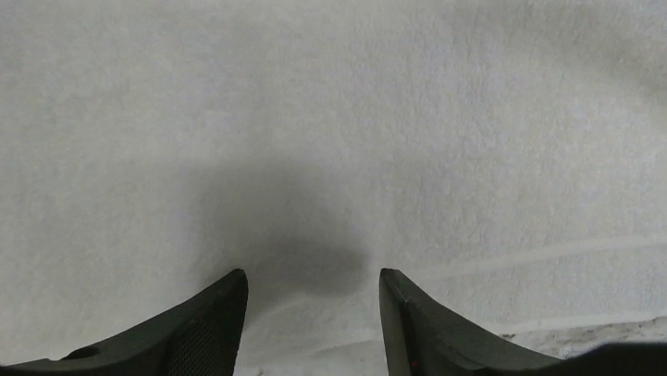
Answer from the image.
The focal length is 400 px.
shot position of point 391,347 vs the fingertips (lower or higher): lower
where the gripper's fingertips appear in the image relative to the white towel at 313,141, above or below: below
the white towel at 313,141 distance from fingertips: 5 centimeters
